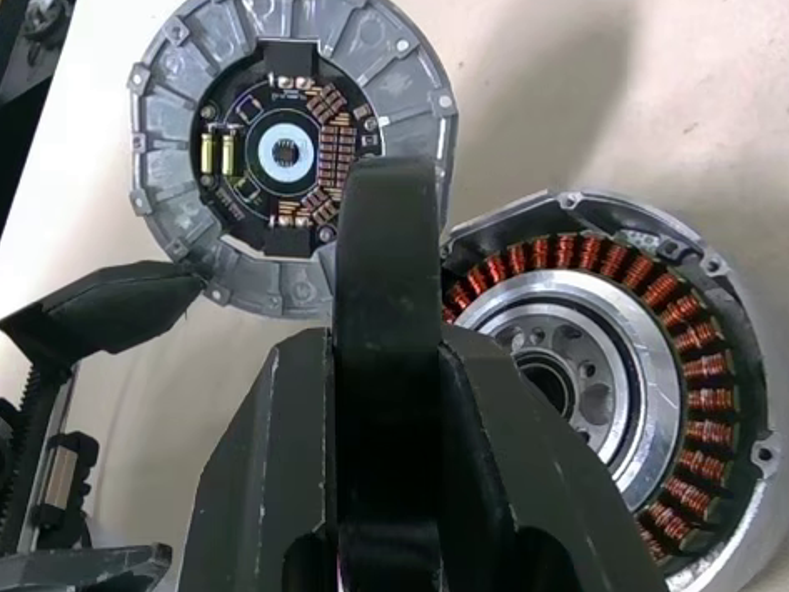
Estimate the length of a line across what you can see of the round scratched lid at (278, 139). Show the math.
Real size ≈ 9.8 cm
Edge pixels: (155, 238), (417, 29)
Apparent size = √((417 − 155)² + (238 − 29)²) = 335 px
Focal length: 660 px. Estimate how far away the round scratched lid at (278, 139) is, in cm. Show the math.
Depth = focal length × real size ÷ apparent size = 660 × 9.8 ÷ 335 = 19.3 cm
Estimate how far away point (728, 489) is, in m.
0.12
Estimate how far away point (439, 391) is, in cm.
7.9
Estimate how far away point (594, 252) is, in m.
0.16
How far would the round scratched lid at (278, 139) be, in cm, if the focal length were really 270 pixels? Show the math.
Depth = focal length × real size ÷ apparent size = 270 × 9.8 ÷ 335 = 7.9 cm
